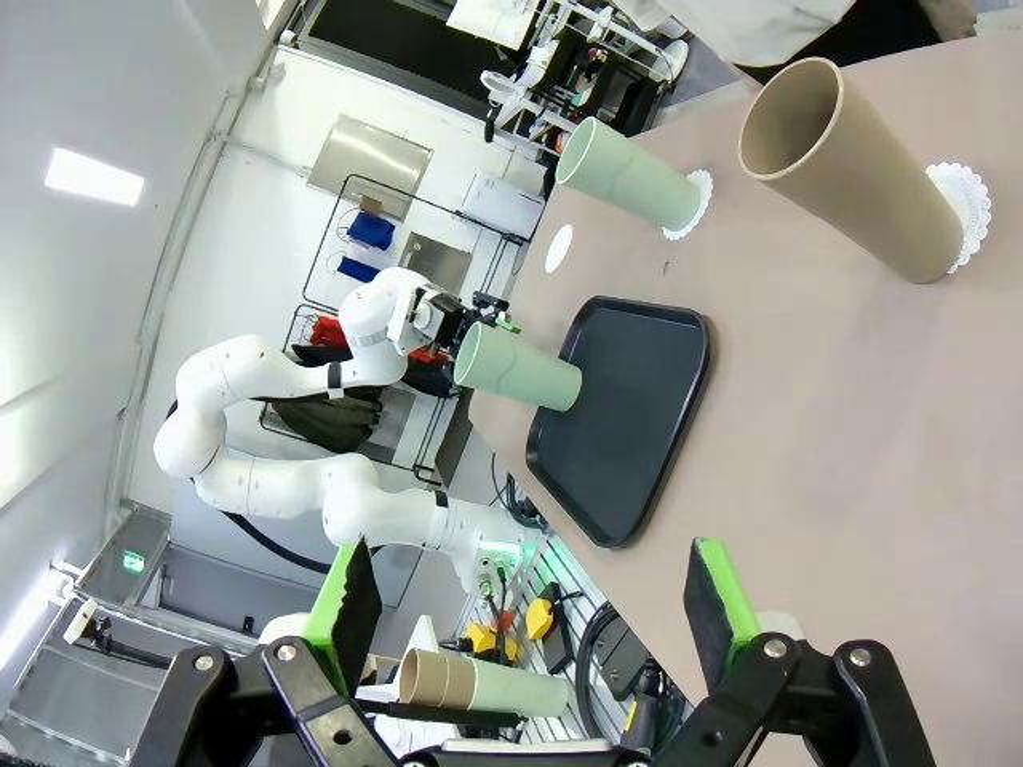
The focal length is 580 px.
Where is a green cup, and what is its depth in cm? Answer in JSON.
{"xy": [499, 363], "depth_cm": 72.3}
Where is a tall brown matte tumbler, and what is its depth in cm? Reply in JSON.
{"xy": [839, 163], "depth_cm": 25.1}
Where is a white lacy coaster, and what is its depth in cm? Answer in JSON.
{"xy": [956, 182], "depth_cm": 30.7}
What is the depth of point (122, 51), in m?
1.923
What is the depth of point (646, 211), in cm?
63.8
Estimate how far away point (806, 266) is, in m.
0.447
